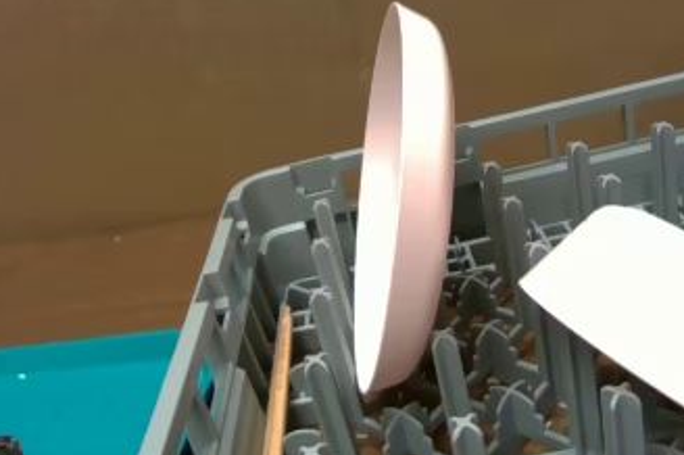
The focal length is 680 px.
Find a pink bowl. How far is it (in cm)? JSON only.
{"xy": [405, 205], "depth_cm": 24.1}
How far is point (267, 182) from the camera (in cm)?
46.1
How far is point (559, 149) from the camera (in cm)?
45.8
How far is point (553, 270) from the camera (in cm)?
25.8
